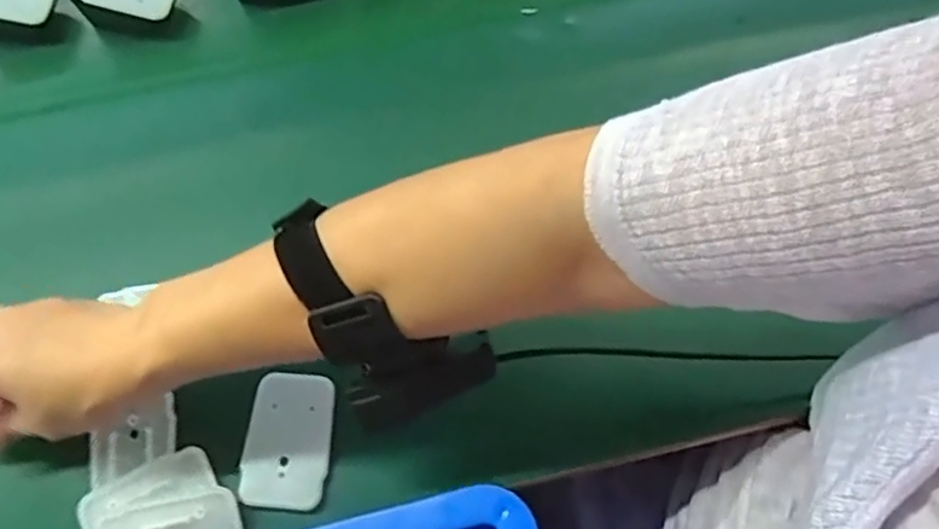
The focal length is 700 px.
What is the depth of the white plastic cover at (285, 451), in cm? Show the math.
Edges: (293, 373), (279, 511)
True span: about 7.5 cm
Span in pixels = sqrt((293 - 279)^2 + (511 - 373)^2) = 139 px
Distance from the camera = focal length * true span / span in pixels = 700 * 7.5 / 139 = 37.8 cm
